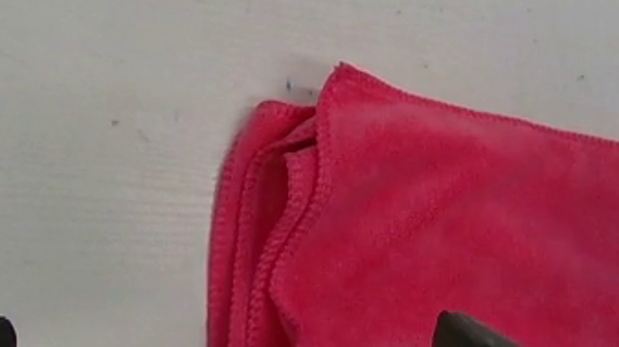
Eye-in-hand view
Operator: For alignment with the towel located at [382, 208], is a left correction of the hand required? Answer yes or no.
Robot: No
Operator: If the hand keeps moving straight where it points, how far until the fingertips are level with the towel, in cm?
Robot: About 12.9 centimetres.
